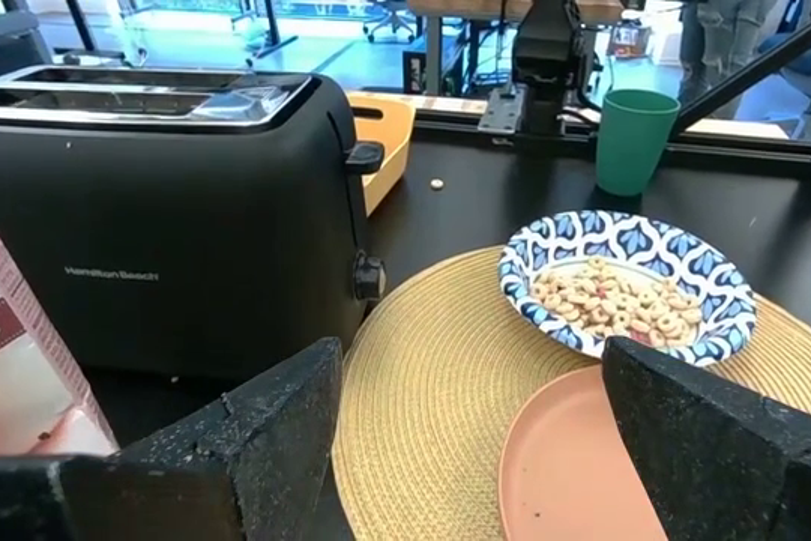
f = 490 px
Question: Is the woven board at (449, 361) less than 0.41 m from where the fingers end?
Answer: Yes.

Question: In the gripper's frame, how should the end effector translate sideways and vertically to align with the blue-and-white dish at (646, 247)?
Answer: 0.179 m to the right; 0.066 m down.

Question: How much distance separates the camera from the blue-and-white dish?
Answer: 0.425 m.

